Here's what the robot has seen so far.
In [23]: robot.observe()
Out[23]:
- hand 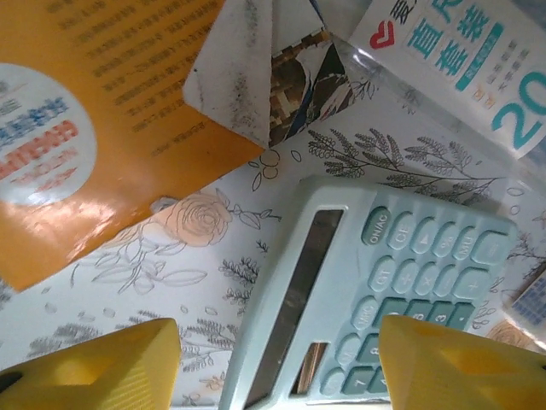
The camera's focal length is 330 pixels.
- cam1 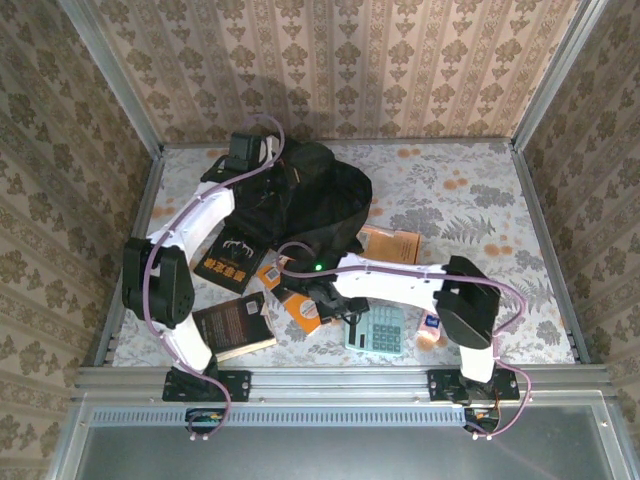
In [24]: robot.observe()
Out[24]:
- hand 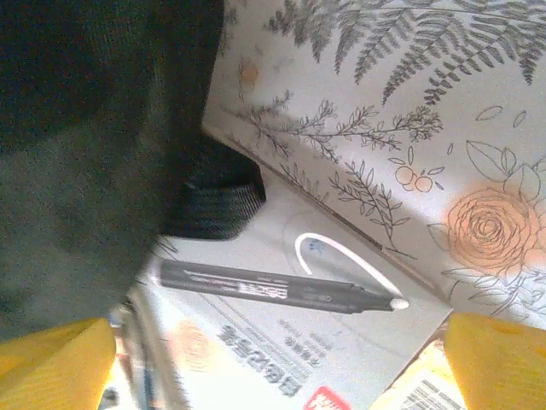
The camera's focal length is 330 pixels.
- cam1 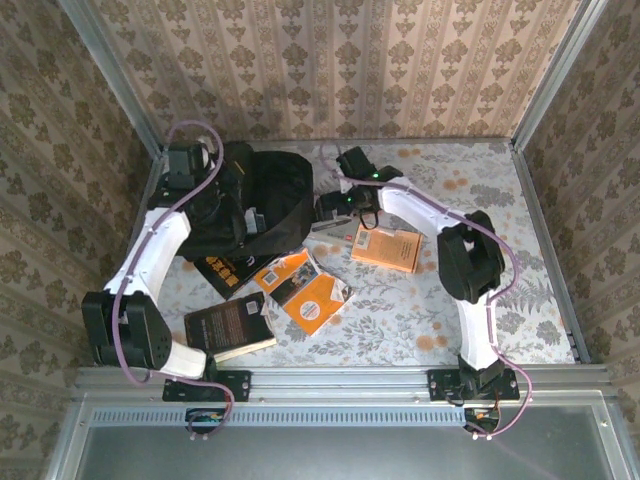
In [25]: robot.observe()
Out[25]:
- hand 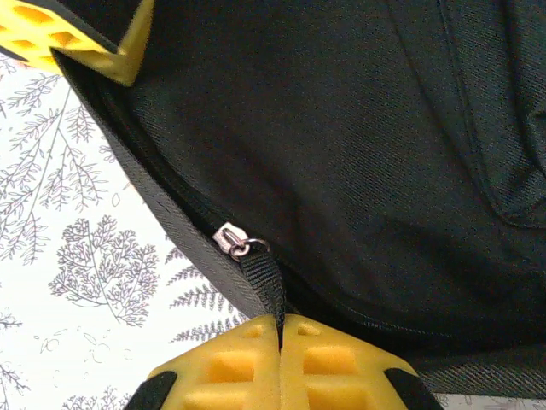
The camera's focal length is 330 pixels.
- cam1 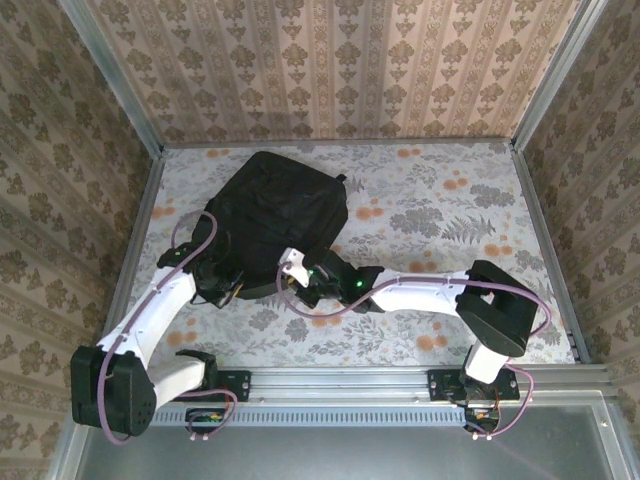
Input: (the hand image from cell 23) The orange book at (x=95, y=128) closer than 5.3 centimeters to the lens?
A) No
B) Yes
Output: A)
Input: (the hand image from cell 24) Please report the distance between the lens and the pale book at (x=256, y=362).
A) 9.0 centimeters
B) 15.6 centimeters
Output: B)
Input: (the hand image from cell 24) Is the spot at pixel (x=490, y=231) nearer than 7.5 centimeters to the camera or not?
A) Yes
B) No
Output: B)
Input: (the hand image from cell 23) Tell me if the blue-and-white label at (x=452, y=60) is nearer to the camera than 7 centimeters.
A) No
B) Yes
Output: A)
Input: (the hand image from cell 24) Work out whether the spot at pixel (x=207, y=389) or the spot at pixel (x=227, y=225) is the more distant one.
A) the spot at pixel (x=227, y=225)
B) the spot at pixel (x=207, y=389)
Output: B)
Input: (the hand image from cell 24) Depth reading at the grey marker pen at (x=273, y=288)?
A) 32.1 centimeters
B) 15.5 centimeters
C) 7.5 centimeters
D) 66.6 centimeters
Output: B)
